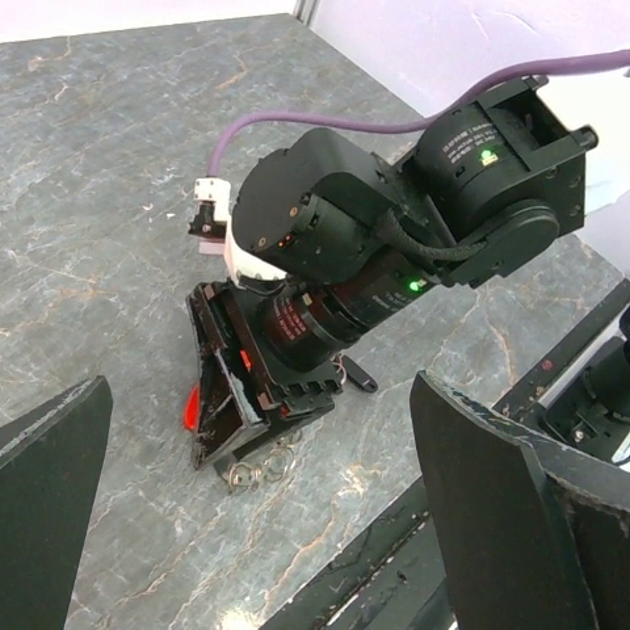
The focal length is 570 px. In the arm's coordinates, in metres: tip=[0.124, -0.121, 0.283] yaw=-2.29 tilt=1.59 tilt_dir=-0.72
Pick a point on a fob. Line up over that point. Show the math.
Fob: at (360, 378)
Where the gripper would land: (153, 625)
Gap right in the image ~ 0.161 m
Gap up in the image ~ 0.210 m
Image right, in the arm's axes = (cos(yaw), sin(yaw)) = (cos(-2.29), sin(-2.29)) = (-0.659, -0.752)
Image up, in the arm's axes = (-sin(yaw), cos(yaw)) = (0.752, -0.659)
Move = gap right * image right + gap up * image up = 0.161 * (-0.659, -0.752) + 0.210 * (0.752, -0.659) = (0.052, -0.259) m
Target = tip + move = (0.124, -0.121) + (0.052, -0.259) = (0.176, -0.380) m
Distance to move = sqrt(0.052**2 + (-0.259)**2) = 0.264 m
Lined up before the move (within 0.02 m)? 0.264 >= 0.02, so no
